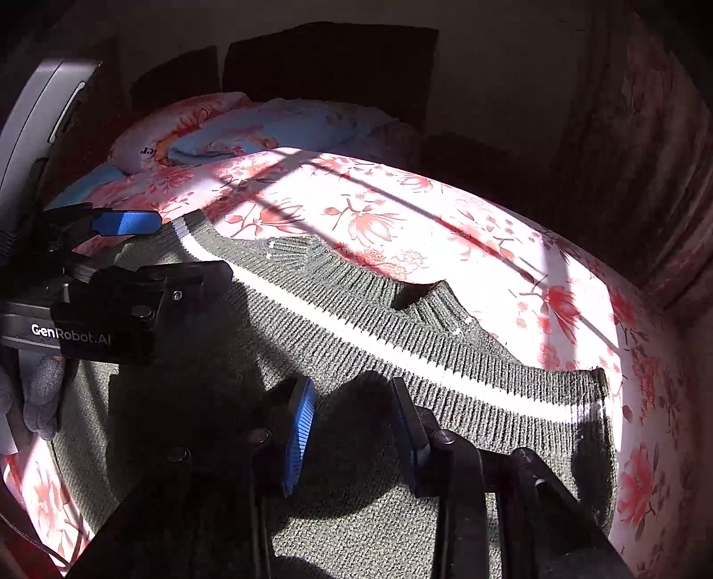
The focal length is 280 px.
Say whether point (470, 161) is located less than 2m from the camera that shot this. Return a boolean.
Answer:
true
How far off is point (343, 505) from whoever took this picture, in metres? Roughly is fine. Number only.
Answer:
0.10
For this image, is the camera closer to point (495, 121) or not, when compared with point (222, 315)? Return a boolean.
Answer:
false
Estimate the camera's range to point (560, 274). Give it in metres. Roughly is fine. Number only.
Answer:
0.23
